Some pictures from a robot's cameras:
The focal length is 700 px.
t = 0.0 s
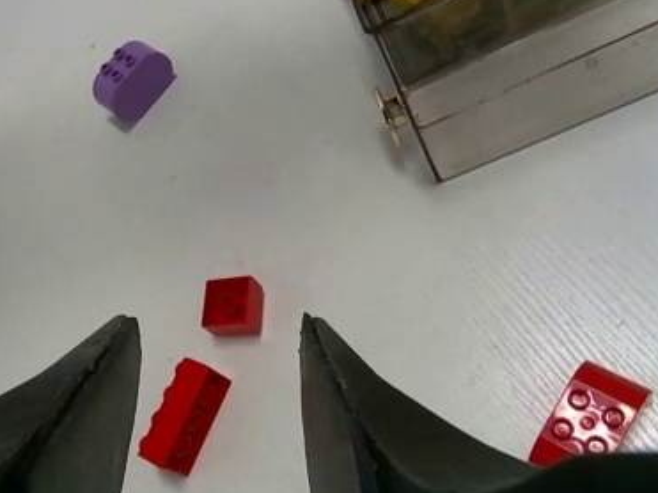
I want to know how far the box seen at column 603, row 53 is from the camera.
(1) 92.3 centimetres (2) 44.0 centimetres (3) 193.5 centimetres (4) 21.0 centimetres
(2) 44.0 centimetres
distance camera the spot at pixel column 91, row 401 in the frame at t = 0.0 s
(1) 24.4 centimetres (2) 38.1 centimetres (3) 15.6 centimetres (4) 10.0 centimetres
(4) 10.0 centimetres
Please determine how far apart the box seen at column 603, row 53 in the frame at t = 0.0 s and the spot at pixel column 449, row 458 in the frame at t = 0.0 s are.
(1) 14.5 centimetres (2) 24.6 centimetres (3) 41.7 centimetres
(3) 41.7 centimetres
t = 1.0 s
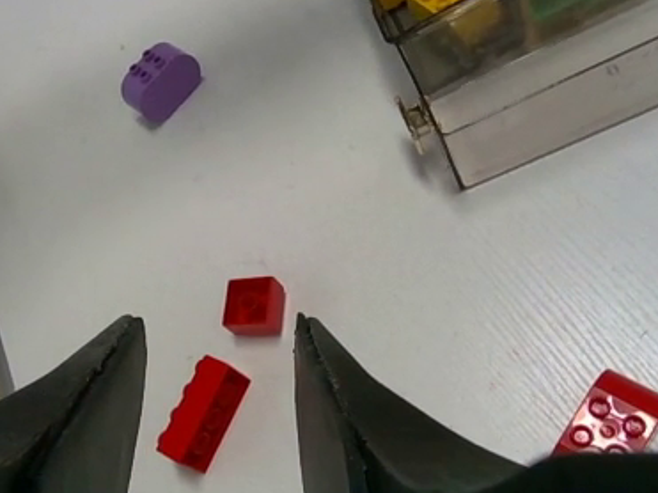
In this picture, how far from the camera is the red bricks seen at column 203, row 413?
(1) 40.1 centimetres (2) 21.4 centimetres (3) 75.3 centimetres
(1) 40.1 centimetres
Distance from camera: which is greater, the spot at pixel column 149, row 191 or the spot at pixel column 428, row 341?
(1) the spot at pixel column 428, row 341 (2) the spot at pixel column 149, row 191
(2) the spot at pixel column 149, row 191
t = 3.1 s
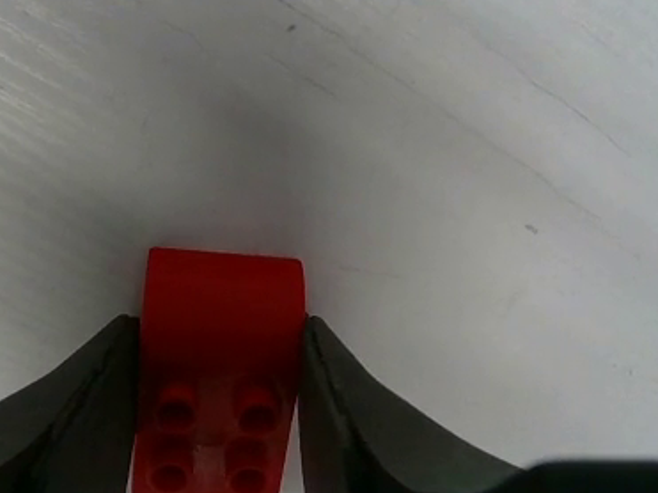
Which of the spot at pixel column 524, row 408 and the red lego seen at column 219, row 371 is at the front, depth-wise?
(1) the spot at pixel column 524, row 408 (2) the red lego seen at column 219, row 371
(2) the red lego seen at column 219, row 371
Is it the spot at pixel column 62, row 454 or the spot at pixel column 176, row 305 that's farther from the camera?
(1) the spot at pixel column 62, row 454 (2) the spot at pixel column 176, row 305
(2) the spot at pixel column 176, row 305
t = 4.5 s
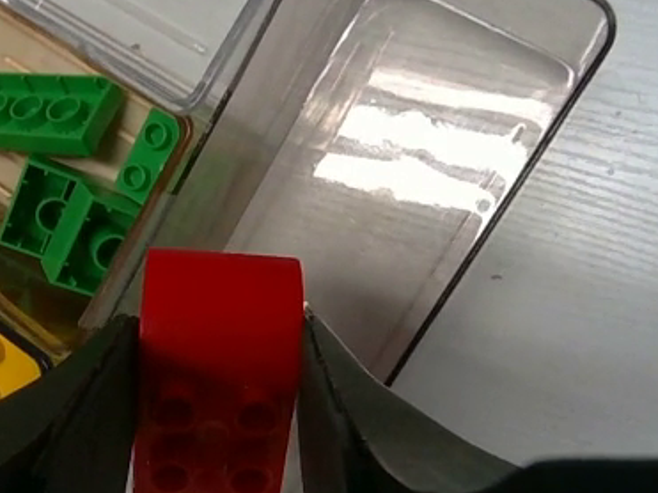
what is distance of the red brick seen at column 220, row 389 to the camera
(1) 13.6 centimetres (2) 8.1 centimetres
(1) 13.6 centimetres
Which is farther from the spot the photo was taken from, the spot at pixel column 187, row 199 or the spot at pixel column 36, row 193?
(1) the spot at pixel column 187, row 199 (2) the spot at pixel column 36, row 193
(2) the spot at pixel column 36, row 193
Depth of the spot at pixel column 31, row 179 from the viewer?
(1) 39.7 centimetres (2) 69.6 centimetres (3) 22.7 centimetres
(3) 22.7 centimetres
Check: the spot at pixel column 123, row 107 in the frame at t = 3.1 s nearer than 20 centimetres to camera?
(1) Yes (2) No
(1) Yes
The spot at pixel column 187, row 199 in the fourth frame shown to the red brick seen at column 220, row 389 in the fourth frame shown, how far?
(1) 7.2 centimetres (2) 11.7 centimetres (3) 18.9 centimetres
(1) 7.2 centimetres
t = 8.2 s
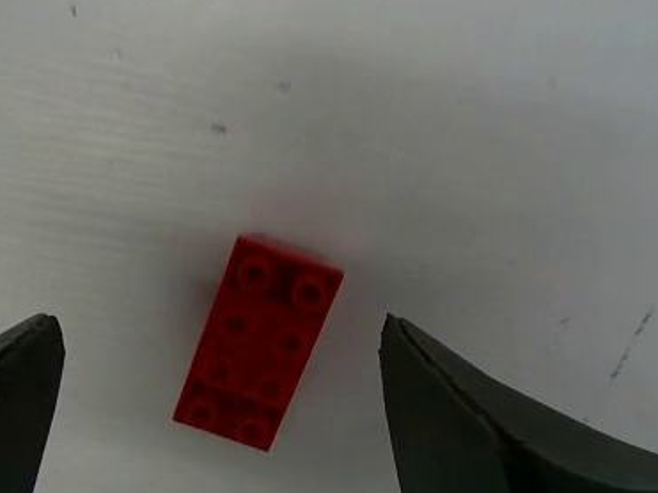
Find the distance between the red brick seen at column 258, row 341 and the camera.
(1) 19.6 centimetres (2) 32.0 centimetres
(1) 19.6 centimetres
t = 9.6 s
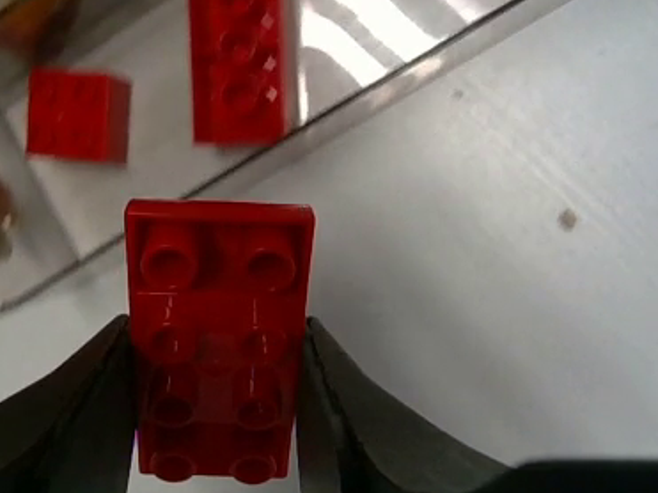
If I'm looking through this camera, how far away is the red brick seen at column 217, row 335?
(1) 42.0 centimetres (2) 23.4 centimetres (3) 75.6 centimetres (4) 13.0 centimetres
(4) 13.0 centimetres
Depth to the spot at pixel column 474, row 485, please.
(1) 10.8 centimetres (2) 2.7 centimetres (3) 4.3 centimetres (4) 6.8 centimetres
(4) 6.8 centimetres
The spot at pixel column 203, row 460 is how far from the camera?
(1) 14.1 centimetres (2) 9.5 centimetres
(1) 14.1 centimetres
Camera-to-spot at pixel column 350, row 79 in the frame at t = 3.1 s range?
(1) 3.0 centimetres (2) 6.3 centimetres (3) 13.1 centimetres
(3) 13.1 centimetres
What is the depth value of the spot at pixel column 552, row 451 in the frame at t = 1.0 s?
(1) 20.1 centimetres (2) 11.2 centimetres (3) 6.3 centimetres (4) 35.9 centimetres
(4) 35.9 centimetres
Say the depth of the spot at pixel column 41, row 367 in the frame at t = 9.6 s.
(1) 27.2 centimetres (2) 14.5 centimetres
(1) 27.2 centimetres
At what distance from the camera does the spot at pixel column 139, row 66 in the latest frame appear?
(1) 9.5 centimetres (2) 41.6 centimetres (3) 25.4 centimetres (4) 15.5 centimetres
(3) 25.4 centimetres
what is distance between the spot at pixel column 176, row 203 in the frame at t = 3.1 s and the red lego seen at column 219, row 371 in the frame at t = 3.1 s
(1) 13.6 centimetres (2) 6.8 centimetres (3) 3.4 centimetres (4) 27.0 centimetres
(3) 3.4 centimetres
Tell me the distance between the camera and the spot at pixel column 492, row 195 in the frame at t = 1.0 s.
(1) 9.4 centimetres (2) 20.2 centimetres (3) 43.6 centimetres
(3) 43.6 centimetres
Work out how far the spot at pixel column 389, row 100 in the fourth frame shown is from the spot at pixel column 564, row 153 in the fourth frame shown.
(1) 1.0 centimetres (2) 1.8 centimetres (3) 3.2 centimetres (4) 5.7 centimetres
(4) 5.7 centimetres
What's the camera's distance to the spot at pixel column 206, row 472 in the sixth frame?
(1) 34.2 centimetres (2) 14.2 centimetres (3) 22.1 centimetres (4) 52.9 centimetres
(2) 14.2 centimetres
